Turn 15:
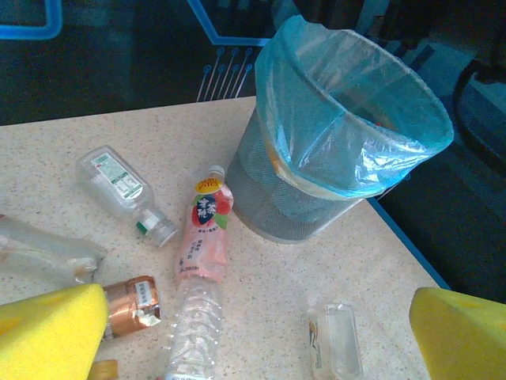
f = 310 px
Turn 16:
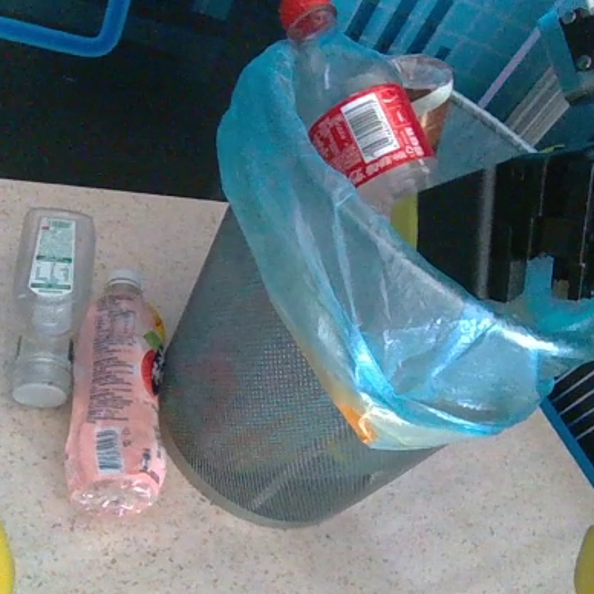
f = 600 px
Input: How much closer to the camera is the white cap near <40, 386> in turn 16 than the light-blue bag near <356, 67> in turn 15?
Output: 81 millimetres
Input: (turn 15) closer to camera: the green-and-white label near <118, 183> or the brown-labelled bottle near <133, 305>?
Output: the brown-labelled bottle
